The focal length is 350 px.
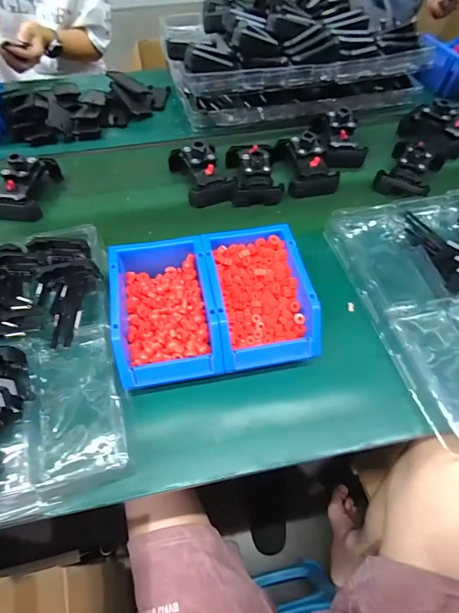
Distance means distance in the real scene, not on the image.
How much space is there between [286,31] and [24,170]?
556 millimetres

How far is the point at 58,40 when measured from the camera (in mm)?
980

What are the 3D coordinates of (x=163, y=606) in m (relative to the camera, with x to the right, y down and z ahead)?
(-0.088, 0.401, 0.446)

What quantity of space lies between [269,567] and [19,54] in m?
1.448

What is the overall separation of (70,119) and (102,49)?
0.545 meters

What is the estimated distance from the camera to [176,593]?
453mm

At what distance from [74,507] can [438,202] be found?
0.703 meters

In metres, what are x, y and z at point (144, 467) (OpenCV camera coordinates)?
(-0.096, 0.182, 0.386)

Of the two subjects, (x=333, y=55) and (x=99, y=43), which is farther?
(x=99, y=43)

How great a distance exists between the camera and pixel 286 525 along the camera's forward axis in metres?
0.990

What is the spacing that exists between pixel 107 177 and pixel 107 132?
15.1 cm

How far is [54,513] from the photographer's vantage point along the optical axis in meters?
0.359

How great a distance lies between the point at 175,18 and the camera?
891 mm

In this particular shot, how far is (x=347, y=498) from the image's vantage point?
85.7cm

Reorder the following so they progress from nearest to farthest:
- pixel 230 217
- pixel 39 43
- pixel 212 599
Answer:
pixel 212 599 < pixel 230 217 < pixel 39 43

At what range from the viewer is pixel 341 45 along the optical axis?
2.371ft

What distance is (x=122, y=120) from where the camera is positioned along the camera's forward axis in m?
0.796

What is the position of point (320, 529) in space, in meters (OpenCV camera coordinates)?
(0.253, 0.626, 0.963)

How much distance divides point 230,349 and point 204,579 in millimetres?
336

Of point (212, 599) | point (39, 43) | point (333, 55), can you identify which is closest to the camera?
point (212, 599)

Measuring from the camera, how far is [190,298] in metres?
0.463

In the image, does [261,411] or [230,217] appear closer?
[261,411]

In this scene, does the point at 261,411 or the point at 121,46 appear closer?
the point at 261,411
